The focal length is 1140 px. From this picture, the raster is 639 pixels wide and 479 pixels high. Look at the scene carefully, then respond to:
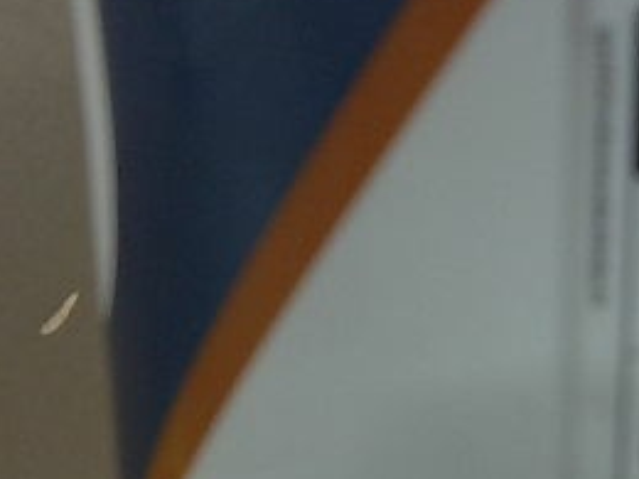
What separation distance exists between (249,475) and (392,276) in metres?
0.021

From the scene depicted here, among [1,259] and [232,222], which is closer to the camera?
[232,222]

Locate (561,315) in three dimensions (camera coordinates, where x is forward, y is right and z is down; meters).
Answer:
(0.088, 0.019, 0.006)

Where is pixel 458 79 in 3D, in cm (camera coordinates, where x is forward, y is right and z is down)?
(8.6, 1.0, -1.2)

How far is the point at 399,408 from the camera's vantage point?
0.089m

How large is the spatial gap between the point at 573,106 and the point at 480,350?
0.066ft

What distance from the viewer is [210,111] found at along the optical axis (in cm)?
9.2

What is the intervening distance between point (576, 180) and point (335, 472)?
0.098 ft

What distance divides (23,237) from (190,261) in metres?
0.120

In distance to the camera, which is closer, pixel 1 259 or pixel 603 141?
pixel 603 141

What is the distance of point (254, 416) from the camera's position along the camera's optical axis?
93 mm

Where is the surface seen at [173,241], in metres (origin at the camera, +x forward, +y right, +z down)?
(0.096, -0.012, 0.000)

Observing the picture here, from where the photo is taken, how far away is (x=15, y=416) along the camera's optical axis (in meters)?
0.209

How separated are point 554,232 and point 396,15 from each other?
0.020m

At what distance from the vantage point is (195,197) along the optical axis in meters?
0.094

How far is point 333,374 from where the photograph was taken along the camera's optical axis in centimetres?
9.0

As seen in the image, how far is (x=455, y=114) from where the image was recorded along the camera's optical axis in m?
0.086

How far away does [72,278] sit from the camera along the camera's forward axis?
0.683 feet

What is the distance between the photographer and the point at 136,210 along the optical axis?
99mm
